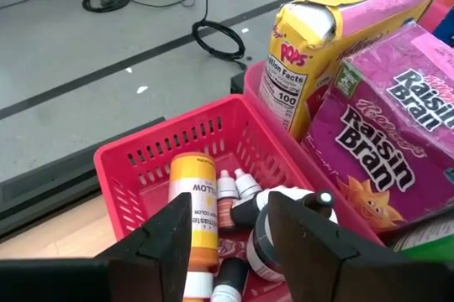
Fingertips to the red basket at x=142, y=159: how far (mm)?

roughly 107 millimetres

